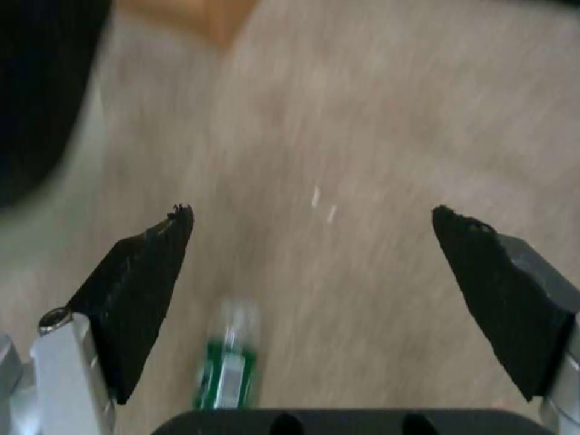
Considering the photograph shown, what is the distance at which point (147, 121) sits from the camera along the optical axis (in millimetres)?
504

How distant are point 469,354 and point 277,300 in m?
0.234

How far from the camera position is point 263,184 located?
17.53 inches

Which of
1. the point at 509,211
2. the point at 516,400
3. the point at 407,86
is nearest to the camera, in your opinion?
the point at 516,400

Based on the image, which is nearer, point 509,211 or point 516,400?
point 516,400

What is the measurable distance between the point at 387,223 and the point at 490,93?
11.09 inches

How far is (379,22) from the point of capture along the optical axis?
587 mm

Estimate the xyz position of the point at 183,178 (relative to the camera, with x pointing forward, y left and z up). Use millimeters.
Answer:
(455, 166, 45)

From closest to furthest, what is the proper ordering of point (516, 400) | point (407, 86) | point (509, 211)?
point (516, 400) < point (509, 211) < point (407, 86)

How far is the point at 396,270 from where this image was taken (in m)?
0.385

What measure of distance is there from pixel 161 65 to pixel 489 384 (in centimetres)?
63.9

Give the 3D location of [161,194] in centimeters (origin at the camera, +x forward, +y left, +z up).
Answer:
(44.4, 19.6, 2.6)

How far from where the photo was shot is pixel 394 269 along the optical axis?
1.267 feet

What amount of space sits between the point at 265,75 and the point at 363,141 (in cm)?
20.5

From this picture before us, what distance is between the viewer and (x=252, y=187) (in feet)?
1.457

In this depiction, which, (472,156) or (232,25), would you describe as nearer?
(472,156)

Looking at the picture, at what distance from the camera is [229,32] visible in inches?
22.27

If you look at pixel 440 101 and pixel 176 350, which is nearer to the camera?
pixel 176 350

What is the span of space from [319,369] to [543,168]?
40.8 cm

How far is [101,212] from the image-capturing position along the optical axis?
0.436 meters

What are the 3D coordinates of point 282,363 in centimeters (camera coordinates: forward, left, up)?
(34.7, 0.9, -13.0)

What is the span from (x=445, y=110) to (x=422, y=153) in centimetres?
8.7

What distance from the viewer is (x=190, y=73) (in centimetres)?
54.8
